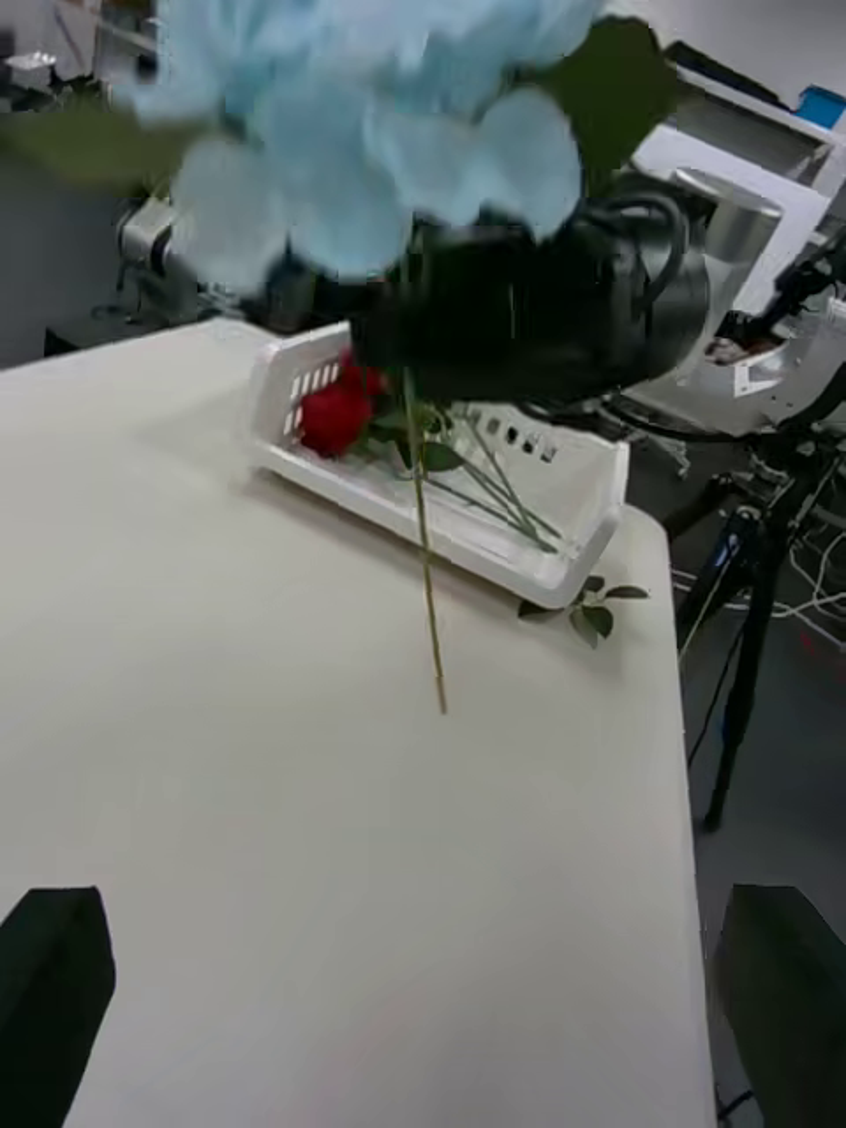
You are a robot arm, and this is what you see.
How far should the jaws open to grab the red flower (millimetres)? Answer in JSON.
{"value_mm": 81}

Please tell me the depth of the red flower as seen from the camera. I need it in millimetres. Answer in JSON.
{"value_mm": 726}

